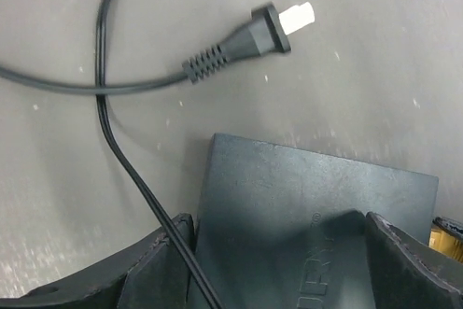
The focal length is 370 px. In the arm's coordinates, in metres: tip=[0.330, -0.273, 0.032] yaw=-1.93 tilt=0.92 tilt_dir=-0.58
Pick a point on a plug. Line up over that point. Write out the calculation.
Plug: at (260, 36)
Going straight down, the gripper lands at: (281, 223)
Gap right in the picture ≈ -0.010 m
Gap up in the picture ≈ 0.072 m
Picture right, in the arm's axes = (cos(yaw), sin(yaw)) = (cos(-1.93), sin(-1.93)) = (-0.352, -0.936)
Picture up, in the arm's axes = (-sin(yaw), cos(yaw)) = (0.936, -0.352)
Move = gap right · picture right + gap up · picture up = -0.010 · (-0.352, -0.936) + 0.072 · (0.936, -0.352) = (0.071, -0.016) m
Target = tip + move = (0.330, -0.273) + (0.071, -0.016) = (0.401, -0.289) m
Distance to move = √(0.071² + (-0.016)²) = 0.073 m
Lined up before the move (within 0.02 m)? 0.073 ≥ 0.02, so no
